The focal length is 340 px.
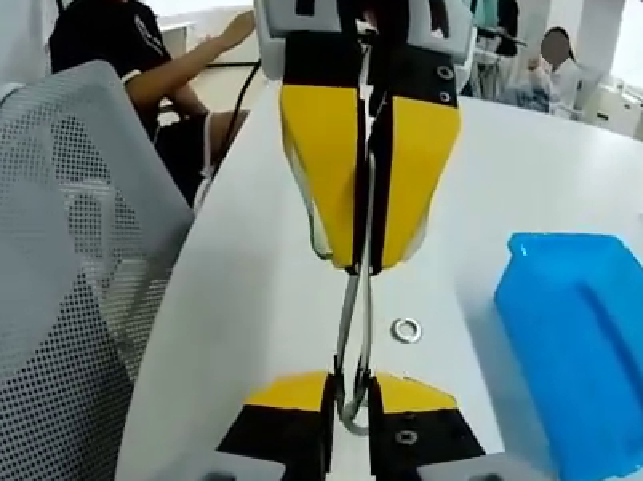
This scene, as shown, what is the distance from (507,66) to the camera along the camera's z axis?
1.887 m

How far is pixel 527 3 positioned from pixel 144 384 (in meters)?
4.846

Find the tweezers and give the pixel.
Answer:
(352, 328)

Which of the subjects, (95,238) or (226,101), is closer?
(95,238)

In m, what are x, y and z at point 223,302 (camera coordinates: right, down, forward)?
(-0.065, 0.041, 0.213)

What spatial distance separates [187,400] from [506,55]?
2.567m

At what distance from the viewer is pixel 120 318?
0.208 m

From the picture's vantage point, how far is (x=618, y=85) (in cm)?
218.6

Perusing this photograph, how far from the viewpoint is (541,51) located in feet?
5.680

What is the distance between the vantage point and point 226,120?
889 mm

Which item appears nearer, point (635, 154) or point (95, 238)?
point (95, 238)

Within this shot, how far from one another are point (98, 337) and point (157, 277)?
0.080 meters

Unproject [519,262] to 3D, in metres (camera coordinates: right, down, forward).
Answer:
(0.122, 0.015, 0.184)

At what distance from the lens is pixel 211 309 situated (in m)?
0.208

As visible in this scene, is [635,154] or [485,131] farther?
[635,154]

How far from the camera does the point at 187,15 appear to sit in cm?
336.4

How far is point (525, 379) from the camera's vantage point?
0.554 ft

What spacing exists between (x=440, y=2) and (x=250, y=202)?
240 mm
